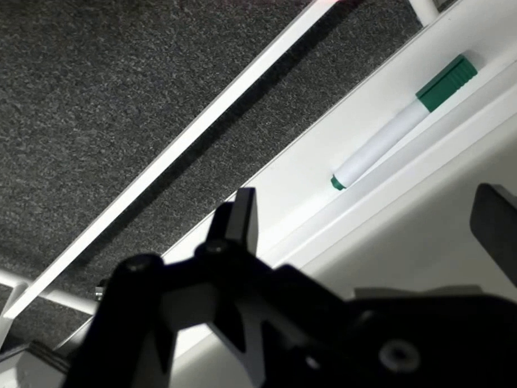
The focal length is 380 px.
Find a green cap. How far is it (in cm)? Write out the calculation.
Location: (451, 79)
Edge pixels: (422, 103), (470, 62)
Apparent span = √((470 − 422)² + (103 − 62)²) = 63 px
Physical span ≈ 4.4 cm
Depth = focal length × physical span ÷ apparent span = 380 × 4.4 ÷ 63 = 26.5 cm
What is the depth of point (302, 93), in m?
0.99
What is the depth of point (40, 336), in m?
1.38
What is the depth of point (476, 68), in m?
0.29
